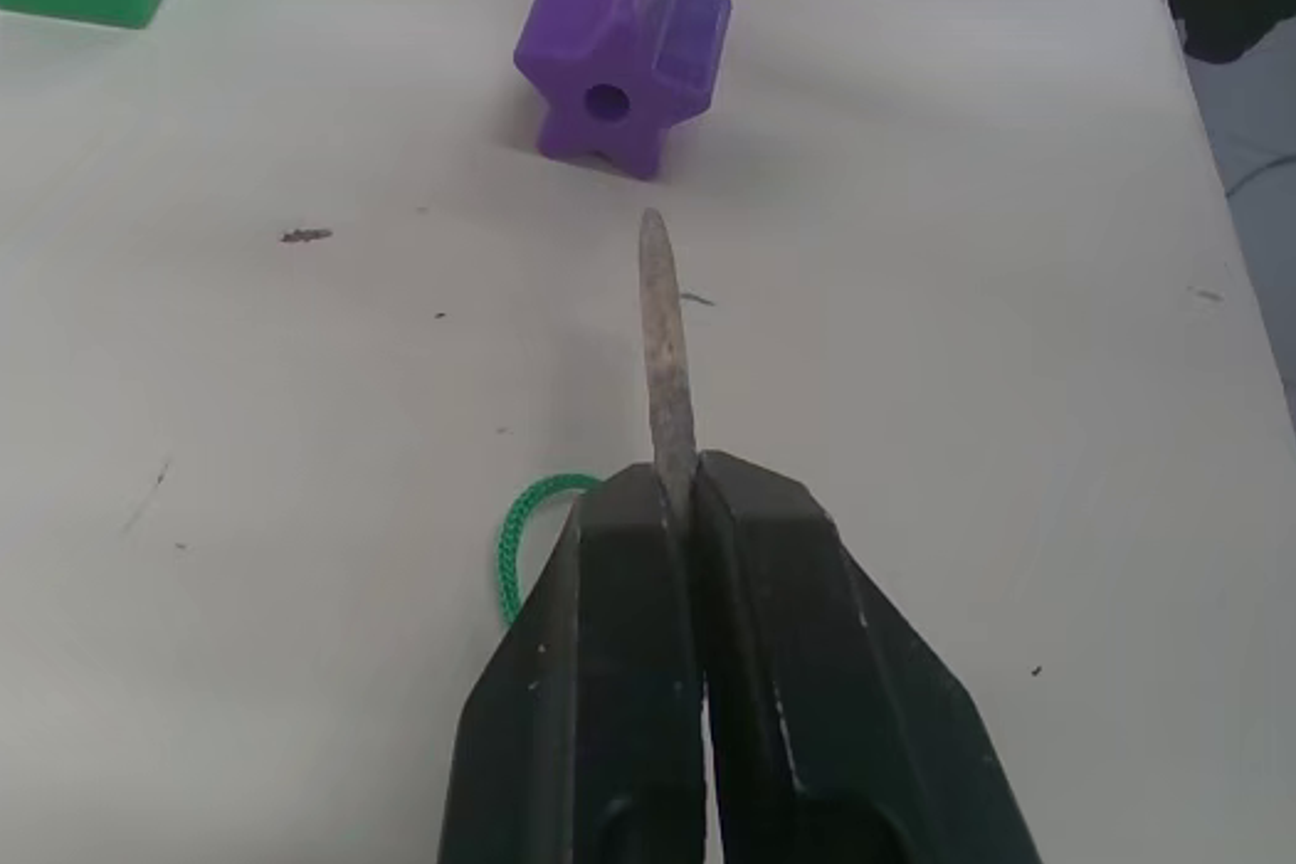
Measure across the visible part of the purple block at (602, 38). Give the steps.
Real size ~ 3.1 cm
Edge pixels: (526, 21), (718, 65)
Size in the image = sqrt((718 - 526)**2 + (65 - 21)**2) = 197 px
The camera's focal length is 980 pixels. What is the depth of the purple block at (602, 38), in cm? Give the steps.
Depth = focal length * real size / size in the image = 980 * 3.1 / 197 = 15.4 cm
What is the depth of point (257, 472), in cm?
12.6
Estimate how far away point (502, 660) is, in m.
0.071
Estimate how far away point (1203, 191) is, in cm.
18.9
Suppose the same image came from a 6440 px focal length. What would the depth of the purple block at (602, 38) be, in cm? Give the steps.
Depth = focal length * real size / size in the image = 6440 * 3.1 / 197 = 101.3 cm
